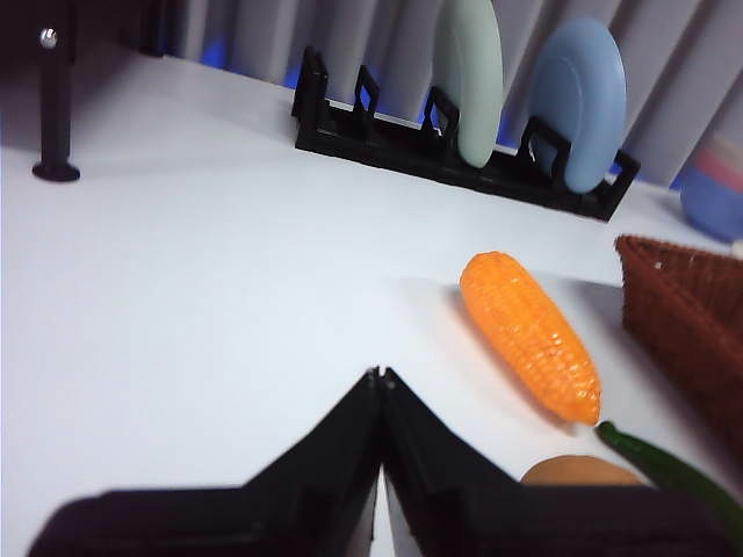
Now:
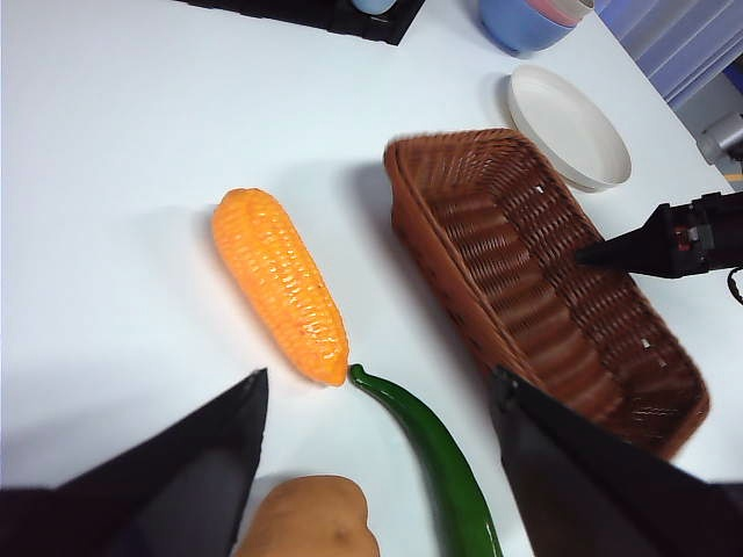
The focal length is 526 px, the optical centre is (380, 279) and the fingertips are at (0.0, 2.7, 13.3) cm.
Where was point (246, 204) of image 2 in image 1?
[492, 257]
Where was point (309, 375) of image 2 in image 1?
[556, 408]
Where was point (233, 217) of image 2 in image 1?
[480, 265]
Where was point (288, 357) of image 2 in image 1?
[532, 392]
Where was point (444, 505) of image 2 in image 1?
out of view
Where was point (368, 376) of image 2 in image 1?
[619, 435]
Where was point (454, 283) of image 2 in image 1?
[702, 347]
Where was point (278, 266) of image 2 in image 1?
[524, 297]
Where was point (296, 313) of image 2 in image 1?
[543, 338]
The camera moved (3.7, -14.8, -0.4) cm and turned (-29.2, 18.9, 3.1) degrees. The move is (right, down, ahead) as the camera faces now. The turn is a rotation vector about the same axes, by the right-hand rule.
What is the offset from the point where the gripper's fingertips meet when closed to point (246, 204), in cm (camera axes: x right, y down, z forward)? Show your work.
Same point in image 1: (492, 257)
Lens distortion: small
With the camera's turn undone = (492, 257) rotated by (29.2, -18.9, -3.1) degrees = (307, -46)
Disparity in y = -46 - 204 = -250 px
Pixels from centre = -46 - 279 = -325 px
Depth = (focal length * move down - pixels from centre * move ahead) / disparity = (526 * (-14.8) - (-325) * (-0.4)) / (-250) = (-7784.8 - 130) / (-250) = -7914.8 / (-250) = 31.7 cm
Right of the camera = (x - centre x) * depth / focal length = (246 - 380) * 31.7 / 526 = -8.1 cm
Down from the camera = (y - centre y) * depth / focal length = (204 - 279) * 31.7 / 526 = -4.5 cm
From the fingertips = (right, down, depth) - fingertips = (-8.1, -4.5, 31.7) - (0.0, 2.7, 13.3) = (-8.1, -7.2, 18.4) cm
Between the fingers? no
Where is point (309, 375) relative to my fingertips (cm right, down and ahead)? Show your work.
Same point in image 1: (556, 408)
Lens distortion: small
With the camera's turn undone = (556, 408) rotated by (29.2, -18.9, -3.1) degrees = (373, 127)
Disparity in y = 127 - 375 = -248 px
Pixels from centre = 127 - 279 = -152 px
Depth = (focal length * move down - pixels from centre * move ahead) / disparity = (526 * (-14.8) - (-152) * (-0.4)) / (-248) = (-7784.8 - 60.8) / (-248) = -7845.6 / (-248) = 31.6 cm
Right of the camera = (x - centre x) * depth / focal length = (309 - 380) * 31.6 / 526 = -4.3 cm
Down from the camera = (y - centre y) * depth / focal length = (375 - 279) * 31.6 / 526 = 5.8 cm
From the fingertips = (right, down, depth) - fingertips = (-4.3, 5.8, 31.6) - (0.0, 2.7, 13.3) = (-4.3, 3.1, 18.3) cm
Between the fingers? no
